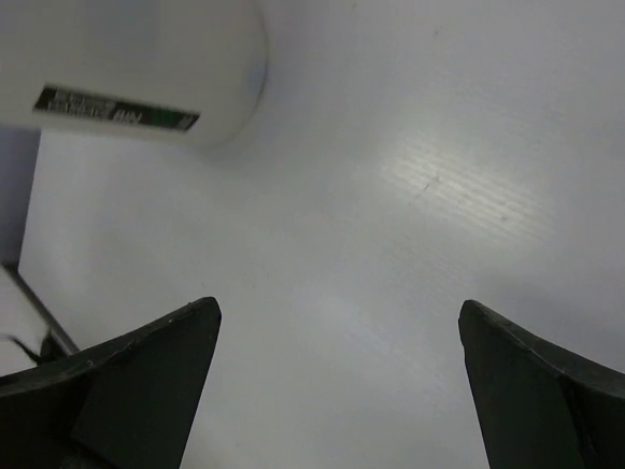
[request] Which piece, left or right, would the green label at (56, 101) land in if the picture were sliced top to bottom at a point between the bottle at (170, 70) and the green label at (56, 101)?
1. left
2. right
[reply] 1.
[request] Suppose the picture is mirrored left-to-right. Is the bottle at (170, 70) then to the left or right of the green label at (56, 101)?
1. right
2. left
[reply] 2.
